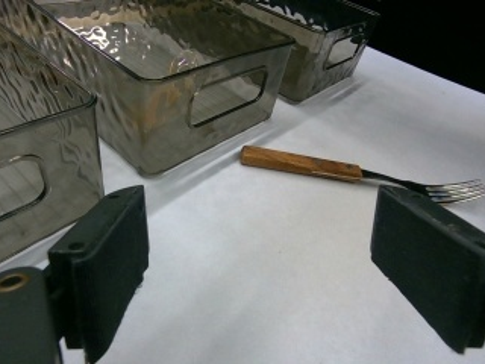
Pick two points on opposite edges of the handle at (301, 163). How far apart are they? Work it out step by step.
Real size ≈ 9.8 cm
Endpoints: (241, 154), (360, 173)
Size in the image = √((360 − 241)² + (173 − 154)²) = 121 px
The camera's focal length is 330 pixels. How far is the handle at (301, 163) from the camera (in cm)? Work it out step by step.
Distance = focal length × real size ÷ size in the image = 330 × 9.8 ÷ 121 = 26.7 cm
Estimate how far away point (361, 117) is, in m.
0.360
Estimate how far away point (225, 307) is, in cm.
17.7
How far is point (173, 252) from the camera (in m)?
0.195
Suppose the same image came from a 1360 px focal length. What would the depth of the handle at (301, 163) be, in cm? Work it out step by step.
Distance = focal length × real size ÷ size in the image = 1360 × 9.8 ÷ 121 = 110.1 cm
